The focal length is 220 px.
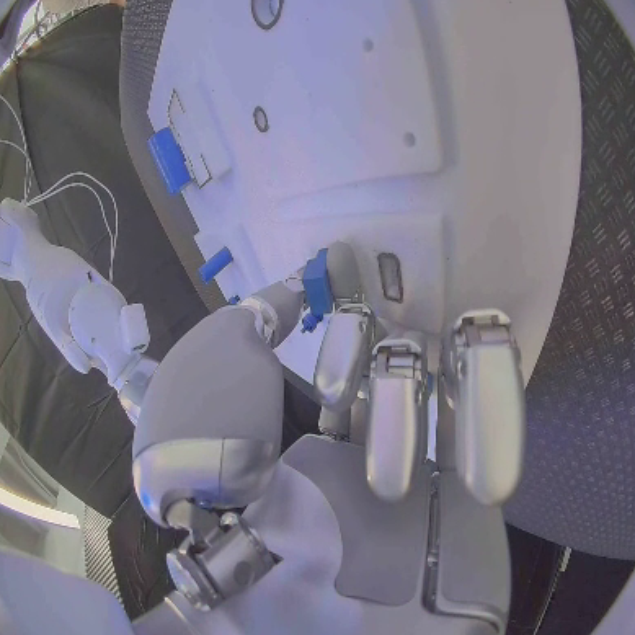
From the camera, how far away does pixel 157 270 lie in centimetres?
87.7

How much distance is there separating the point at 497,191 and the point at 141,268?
1203 millimetres

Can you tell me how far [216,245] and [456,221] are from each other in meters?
0.268

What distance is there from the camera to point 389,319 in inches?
5.10

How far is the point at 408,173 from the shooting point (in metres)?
0.076

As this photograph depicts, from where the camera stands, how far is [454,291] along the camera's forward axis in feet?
0.315

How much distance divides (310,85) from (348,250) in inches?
2.80

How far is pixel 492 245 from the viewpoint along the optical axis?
7.3 cm

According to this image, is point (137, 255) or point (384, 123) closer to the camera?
point (384, 123)

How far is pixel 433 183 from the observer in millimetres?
77

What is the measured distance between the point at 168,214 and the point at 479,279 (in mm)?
566

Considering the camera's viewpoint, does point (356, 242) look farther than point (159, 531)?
No

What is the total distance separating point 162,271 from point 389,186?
3.700ft

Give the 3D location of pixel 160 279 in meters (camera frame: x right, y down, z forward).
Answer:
(-0.756, -0.144, 0.898)

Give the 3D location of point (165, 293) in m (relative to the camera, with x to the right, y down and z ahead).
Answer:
(-0.746, -0.095, 0.927)

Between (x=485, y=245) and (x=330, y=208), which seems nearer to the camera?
(x=485, y=245)

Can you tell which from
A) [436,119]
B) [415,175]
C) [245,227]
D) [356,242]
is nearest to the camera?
[436,119]

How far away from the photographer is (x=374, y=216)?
10.4 cm

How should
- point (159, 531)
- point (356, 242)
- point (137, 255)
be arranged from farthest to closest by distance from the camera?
point (137, 255), point (159, 531), point (356, 242)

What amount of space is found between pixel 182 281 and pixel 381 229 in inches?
42.80

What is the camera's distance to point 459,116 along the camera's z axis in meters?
0.056

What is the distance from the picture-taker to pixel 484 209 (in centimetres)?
6.8

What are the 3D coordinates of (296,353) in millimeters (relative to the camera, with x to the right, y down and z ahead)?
(-28, 37, 283)
